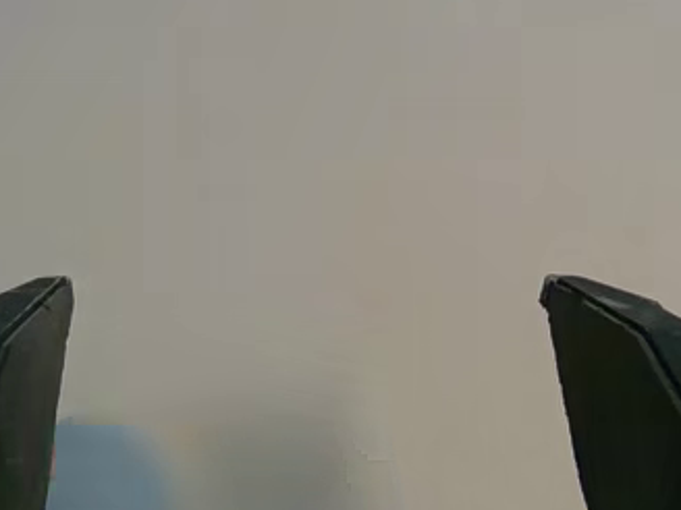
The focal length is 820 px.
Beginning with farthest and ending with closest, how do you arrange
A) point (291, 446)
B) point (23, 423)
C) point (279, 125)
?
point (279, 125) > point (291, 446) > point (23, 423)

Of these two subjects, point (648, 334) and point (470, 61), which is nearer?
point (648, 334)

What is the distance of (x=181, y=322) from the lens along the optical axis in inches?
9.06

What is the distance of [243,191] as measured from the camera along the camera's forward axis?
263 millimetres

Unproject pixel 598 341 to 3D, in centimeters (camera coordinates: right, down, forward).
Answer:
(3.4, 1.2, 11.4)

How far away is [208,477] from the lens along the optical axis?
199 mm

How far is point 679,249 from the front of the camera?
0.795 ft

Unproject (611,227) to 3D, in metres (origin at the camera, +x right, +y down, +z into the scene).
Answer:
(0.078, -0.008, 0.248)

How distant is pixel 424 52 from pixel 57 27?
15.0 centimetres

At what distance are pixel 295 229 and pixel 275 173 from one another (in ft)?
0.086

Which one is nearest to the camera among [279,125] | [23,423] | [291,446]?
[23,423]

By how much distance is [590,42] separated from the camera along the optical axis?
30.5 centimetres

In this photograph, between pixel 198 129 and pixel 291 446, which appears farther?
pixel 198 129

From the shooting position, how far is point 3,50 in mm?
319

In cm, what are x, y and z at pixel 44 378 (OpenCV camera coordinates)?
(-4.0, 1.7, 10.6)

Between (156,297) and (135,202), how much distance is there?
0.041 m

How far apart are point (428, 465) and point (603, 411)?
94mm

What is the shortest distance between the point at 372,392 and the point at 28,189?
0.455 feet

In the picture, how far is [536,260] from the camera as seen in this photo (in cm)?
24.1

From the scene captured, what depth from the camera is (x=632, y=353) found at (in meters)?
0.105

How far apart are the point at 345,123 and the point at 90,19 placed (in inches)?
5.00

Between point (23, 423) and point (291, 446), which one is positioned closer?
point (23, 423)

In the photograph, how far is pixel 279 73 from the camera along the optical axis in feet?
0.990
